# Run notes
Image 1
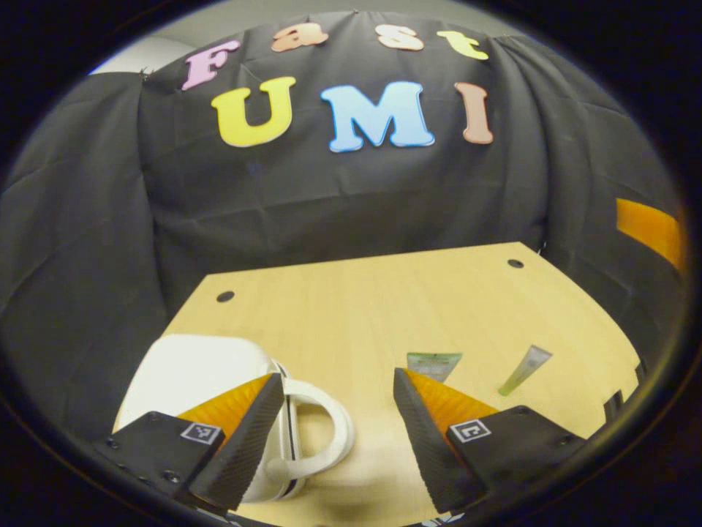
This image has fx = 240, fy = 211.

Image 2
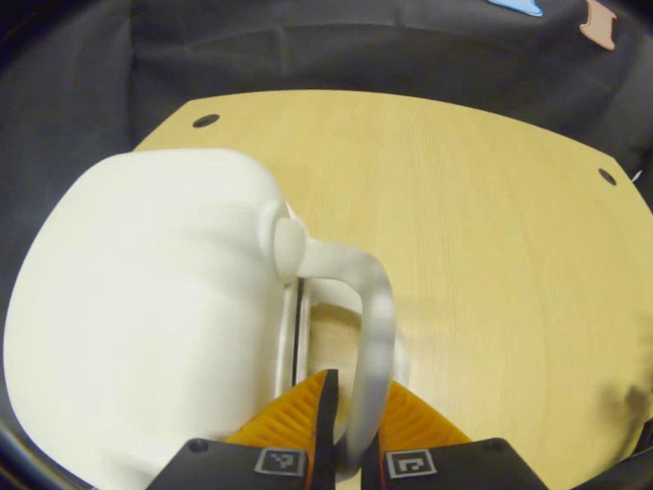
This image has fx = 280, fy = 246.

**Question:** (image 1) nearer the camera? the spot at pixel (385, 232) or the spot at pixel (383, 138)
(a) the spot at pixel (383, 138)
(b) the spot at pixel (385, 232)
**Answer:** (a) the spot at pixel (383, 138)

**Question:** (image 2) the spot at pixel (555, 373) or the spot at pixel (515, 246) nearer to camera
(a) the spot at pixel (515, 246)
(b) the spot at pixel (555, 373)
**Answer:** (b) the spot at pixel (555, 373)

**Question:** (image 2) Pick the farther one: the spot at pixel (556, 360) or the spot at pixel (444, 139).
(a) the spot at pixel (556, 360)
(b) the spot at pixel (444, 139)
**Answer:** (b) the spot at pixel (444, 139)

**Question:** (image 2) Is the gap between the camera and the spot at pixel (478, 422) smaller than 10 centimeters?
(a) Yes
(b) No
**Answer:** (b) No

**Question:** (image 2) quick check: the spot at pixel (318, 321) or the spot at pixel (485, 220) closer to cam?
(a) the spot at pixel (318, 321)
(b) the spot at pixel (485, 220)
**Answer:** (a) the spot at pixel (318, 321)

